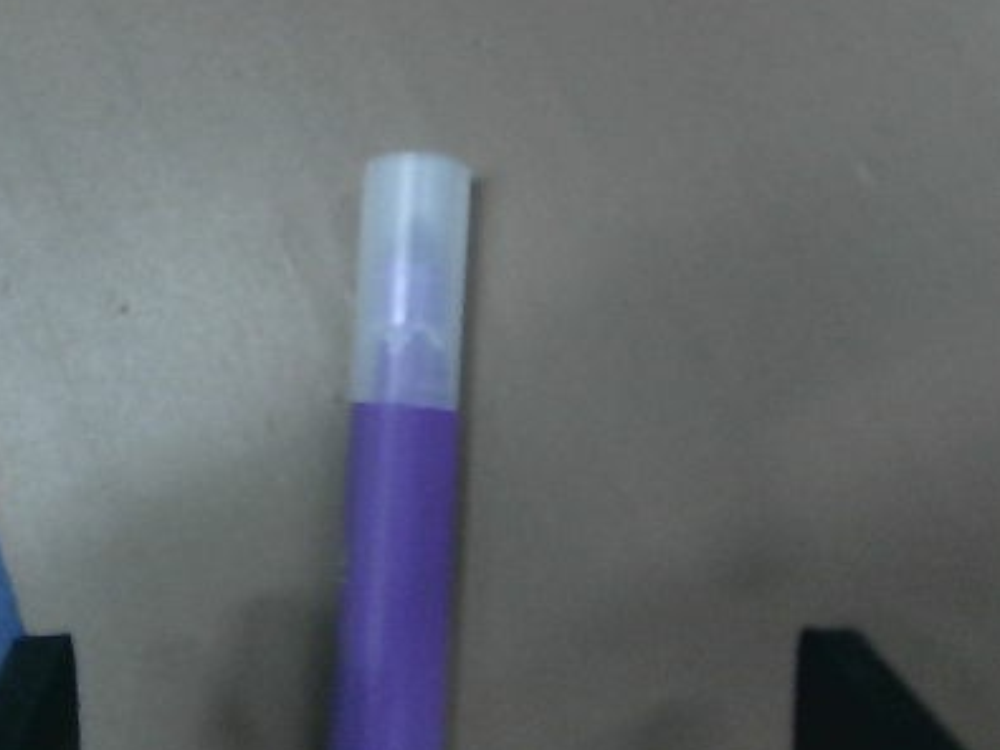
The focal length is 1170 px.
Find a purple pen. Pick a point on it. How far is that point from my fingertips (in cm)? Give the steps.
Where the fingertips would meet: at (441, 644), depth ≈ 16.0 cm
Purple pen: at (386, 748), depth ≈ 15.6 cm
Ahead = object depth − fingertip depth = 15.6 − 16.0 = -0.4 cm
Right of the fingertips ≈ -0.8 cm
Down from the fingertips ≈ 1.2 cm
Straight-line distance = √(ahead² + right² + down²) = √((-0.4)² + (-0.8)² + 1.2²) = 1.5 cm
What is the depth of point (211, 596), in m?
0.171
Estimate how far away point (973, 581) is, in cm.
15.9
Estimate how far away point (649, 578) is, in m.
0.164
